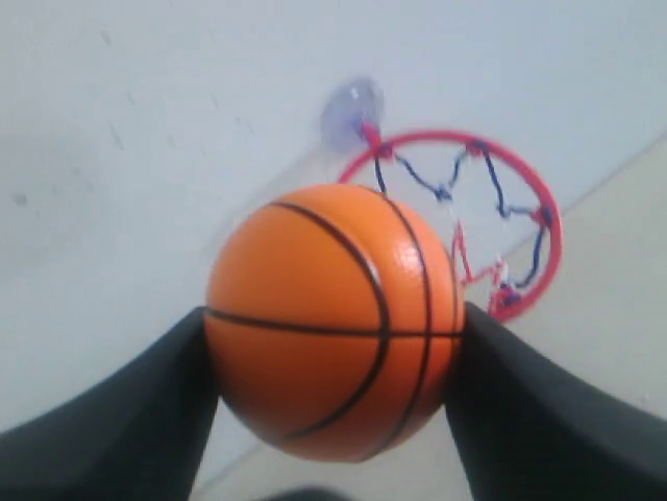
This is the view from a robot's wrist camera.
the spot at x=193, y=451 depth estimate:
9.9 centimeters.
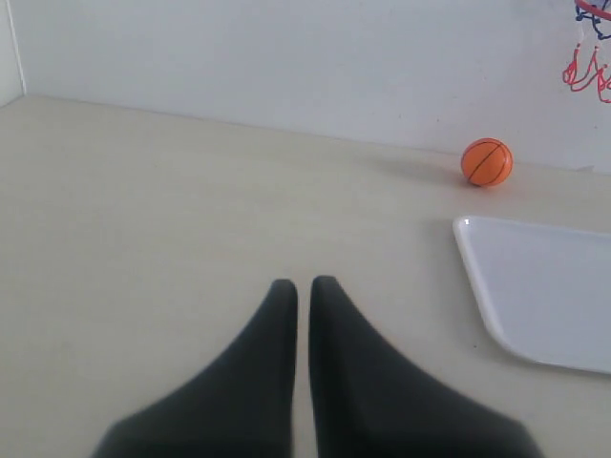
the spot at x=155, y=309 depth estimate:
36.8 centimeters.
